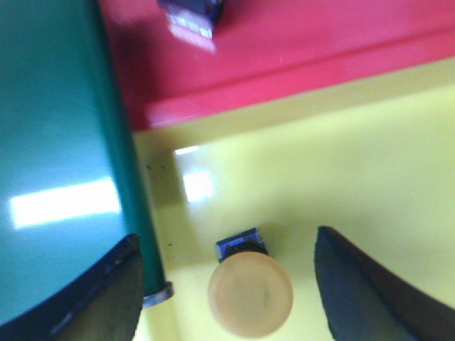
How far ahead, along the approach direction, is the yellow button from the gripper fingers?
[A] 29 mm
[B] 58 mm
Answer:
A
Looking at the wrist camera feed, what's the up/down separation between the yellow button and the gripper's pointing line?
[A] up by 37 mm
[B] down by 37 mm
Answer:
B
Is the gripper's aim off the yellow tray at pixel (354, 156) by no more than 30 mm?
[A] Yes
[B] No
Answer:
B
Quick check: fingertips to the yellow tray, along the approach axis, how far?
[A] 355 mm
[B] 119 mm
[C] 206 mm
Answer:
B
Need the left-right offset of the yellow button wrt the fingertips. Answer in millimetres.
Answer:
right by 8 mm
